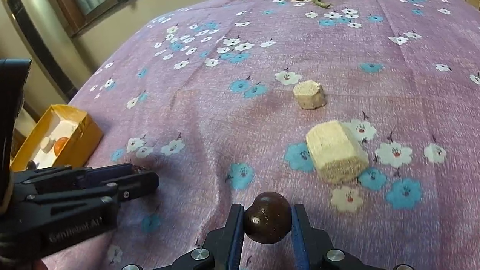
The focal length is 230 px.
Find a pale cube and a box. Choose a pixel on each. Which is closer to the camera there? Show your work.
Pale cube: pixel (336, 150), depth ≈ 13.2 cm
Box: pixel (86, 129), depth ≈ 23.1 cm
Depths: 13.2 < 23.1
Closer to the camera: pale cube
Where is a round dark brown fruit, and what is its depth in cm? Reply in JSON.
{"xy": [267, 212], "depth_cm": 11.3}
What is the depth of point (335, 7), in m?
0.32
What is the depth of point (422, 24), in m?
0.25
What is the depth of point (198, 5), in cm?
51.3
